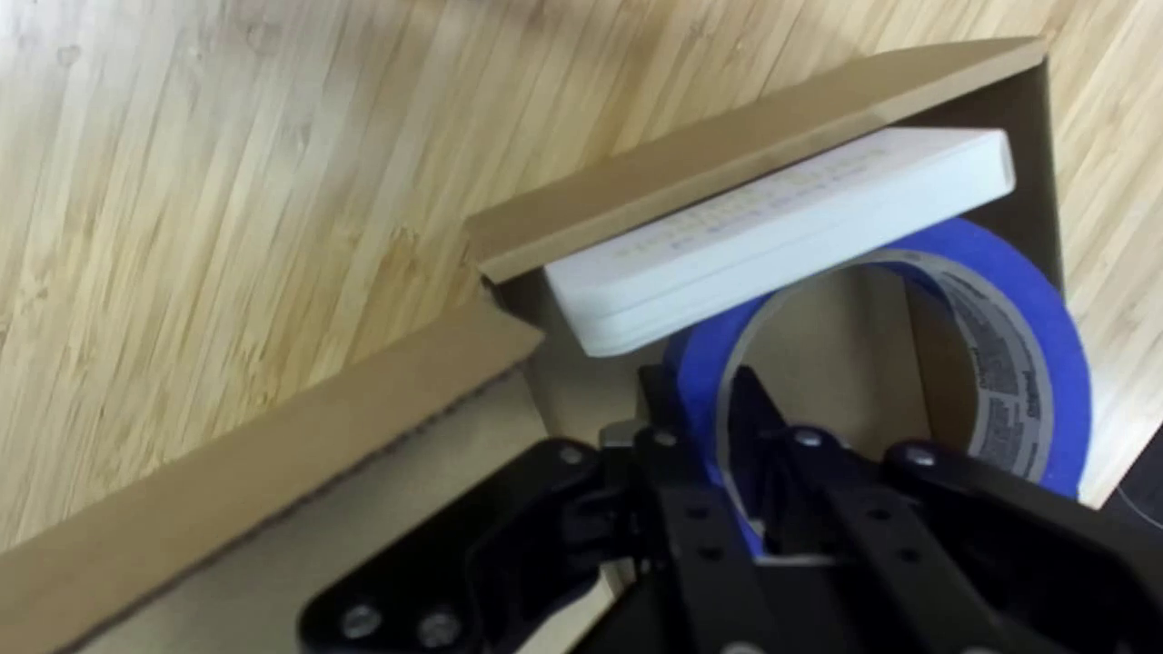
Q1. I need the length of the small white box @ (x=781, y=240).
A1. 9.5 cm

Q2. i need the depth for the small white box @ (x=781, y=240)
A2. 13.5 cm

